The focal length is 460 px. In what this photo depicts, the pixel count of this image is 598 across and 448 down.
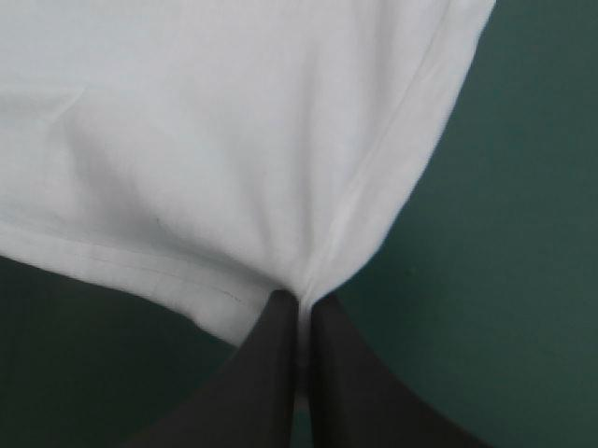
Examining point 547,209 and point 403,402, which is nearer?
point 403,402

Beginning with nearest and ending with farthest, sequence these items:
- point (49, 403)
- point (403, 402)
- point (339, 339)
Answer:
point (403, 402)
point (339, 339)
point (49, 403)

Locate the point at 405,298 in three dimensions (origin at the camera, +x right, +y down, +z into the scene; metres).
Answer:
(0.061, 0.055, 0.263)

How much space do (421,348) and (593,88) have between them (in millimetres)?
172

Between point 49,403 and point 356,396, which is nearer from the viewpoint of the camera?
point 356,396

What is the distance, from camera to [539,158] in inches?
10.12

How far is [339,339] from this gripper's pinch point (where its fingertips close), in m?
0.031

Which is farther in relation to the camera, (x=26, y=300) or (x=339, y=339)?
(x=26, y=300)

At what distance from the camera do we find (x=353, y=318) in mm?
266

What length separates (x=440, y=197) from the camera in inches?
10.38

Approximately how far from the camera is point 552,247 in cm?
25.3

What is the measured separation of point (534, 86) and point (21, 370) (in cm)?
35.5

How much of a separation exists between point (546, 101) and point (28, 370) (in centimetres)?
35.1

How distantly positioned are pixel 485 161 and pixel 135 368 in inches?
9.50

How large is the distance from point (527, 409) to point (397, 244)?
4.34 inches

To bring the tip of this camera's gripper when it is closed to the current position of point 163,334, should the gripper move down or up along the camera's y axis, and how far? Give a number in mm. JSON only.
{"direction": "down", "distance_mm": 49}

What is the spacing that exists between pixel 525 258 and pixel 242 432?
0.766ft

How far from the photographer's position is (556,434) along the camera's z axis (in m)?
0.246

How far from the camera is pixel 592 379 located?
0.245 metres

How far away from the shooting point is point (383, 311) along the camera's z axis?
264 mm

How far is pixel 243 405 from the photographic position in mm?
70

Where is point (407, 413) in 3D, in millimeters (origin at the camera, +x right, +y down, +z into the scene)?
(16, 31, 68)

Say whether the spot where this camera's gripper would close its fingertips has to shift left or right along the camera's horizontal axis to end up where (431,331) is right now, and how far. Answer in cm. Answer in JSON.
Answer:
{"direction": "right", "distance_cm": 7.3}

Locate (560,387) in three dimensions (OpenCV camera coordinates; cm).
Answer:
(13.9, 9.9, 24.7)

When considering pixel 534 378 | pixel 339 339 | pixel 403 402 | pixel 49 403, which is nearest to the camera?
pixel 403 402

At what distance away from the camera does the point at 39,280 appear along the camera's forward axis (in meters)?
0.297

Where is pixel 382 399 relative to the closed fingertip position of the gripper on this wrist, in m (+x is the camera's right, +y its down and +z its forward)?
(0.012, -0.001, -0.050)
